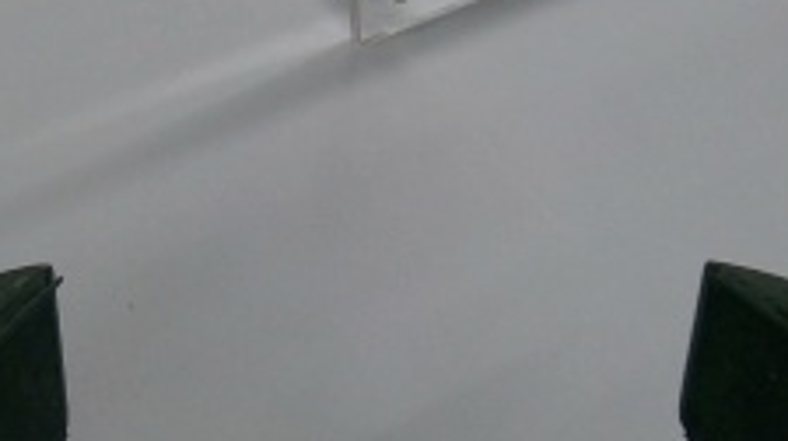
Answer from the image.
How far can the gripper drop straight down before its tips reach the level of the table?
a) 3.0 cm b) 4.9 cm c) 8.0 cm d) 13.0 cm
b
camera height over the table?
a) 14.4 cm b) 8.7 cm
a
